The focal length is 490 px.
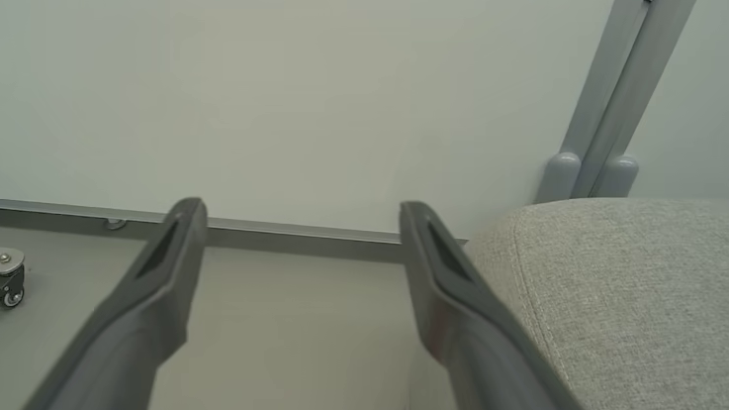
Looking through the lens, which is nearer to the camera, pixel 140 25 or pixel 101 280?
pixel 140 25

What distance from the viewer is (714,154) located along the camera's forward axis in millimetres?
668

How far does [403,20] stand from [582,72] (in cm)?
21.9

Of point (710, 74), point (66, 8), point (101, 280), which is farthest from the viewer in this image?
point (101, 280)

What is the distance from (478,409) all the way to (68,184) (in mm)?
768

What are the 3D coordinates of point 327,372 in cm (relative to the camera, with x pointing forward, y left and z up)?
(63.4, 4.8, -21.4)

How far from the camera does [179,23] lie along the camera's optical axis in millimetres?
539

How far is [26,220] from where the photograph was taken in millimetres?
773

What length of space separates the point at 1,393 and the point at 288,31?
0.566 m

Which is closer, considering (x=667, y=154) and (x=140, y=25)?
(x=140, y=25)

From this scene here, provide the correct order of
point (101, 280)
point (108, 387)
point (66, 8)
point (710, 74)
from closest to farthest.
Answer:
point (108, 387) → point (66, 8) → point (710, 74) → point (101, 280)

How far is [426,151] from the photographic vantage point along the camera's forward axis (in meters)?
0.658

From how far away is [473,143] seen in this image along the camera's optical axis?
2.146 feet

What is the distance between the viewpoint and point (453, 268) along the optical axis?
96 millimetres

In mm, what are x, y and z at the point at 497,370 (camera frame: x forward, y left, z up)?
(75, -19, -24)

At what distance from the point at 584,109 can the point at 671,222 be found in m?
0.296

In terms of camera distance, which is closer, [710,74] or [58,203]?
[710,74]

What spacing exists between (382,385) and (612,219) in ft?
1.209

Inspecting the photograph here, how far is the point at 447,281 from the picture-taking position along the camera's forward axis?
8.9 centimetres

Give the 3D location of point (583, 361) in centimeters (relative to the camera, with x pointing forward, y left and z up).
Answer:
(28.4, -11.5, -8.3)

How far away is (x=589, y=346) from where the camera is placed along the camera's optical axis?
11.45 inches

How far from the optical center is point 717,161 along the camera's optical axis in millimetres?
674

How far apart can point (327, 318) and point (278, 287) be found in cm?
9.1
